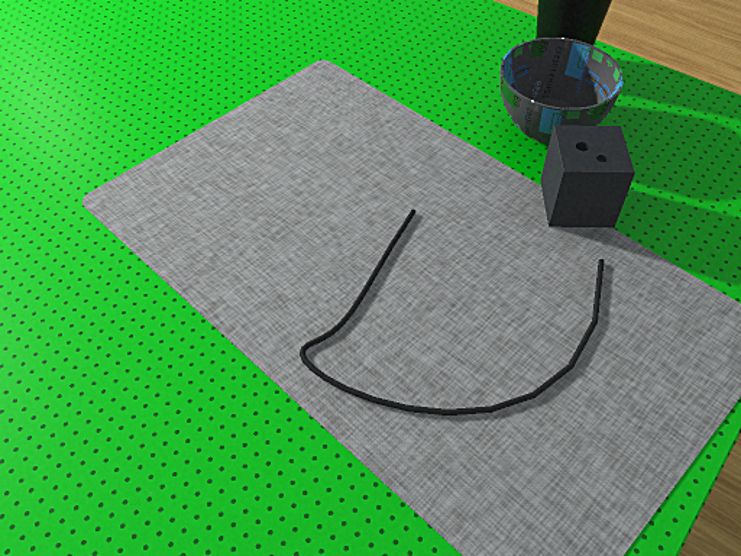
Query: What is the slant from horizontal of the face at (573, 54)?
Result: roughly 82 deg
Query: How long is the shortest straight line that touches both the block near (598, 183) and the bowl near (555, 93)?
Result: roughly 1.2 inches
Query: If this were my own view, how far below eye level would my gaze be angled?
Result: roughly 51 deg
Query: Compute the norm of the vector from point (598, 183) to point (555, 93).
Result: roughly 7.7 inches
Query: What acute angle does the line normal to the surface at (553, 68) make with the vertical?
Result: roughly 69 deg
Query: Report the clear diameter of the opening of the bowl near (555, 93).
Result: roughly 4.6 inches
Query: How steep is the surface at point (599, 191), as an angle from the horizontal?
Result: roughly 90 deg
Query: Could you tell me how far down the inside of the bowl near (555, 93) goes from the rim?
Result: roughly 2.3 inches
